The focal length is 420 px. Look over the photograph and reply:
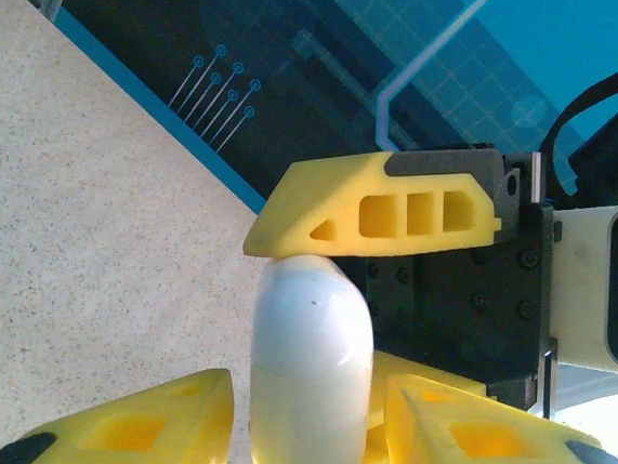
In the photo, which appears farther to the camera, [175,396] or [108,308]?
[108,308]

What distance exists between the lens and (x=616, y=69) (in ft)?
1.741

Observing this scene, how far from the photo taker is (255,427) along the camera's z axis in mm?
81

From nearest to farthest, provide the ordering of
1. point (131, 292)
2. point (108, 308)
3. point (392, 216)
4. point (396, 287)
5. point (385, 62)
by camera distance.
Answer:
point (392, 216)
point (396, 287)
point (108, 308)
point (131, 292)
point (385, 62)

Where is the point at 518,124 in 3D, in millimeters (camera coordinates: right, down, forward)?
(291, -148, 586)

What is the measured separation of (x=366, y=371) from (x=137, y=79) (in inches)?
29.29

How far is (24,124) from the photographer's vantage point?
1.538ft

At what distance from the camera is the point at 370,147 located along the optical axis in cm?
65.2

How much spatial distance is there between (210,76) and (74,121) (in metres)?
0.226

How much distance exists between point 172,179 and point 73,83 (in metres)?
0.184

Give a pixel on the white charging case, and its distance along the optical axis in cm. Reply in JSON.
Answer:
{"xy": [313, 348], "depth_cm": 7.5}

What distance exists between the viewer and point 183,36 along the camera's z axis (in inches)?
25.64

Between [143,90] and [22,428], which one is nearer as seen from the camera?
[22,428]

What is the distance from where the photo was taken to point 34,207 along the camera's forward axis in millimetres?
414

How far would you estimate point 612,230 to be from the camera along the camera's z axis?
0.123m

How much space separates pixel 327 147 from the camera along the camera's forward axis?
2.196ft

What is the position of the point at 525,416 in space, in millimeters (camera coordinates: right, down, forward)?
(35, 30, 67)

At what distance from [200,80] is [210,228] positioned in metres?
0.261
